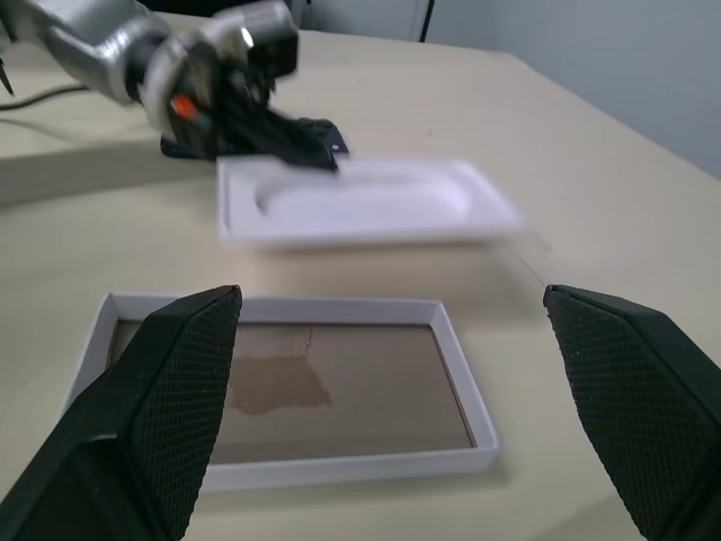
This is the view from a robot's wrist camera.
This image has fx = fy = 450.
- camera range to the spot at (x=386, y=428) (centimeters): 20.0
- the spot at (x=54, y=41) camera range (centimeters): 26.4
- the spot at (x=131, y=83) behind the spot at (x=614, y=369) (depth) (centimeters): 19.8
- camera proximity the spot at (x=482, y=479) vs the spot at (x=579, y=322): spot at (x=579, y=322)
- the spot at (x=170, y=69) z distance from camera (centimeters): 25.6
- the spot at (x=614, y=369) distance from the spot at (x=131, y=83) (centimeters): 30.2
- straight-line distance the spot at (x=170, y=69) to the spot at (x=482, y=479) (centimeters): 27.0
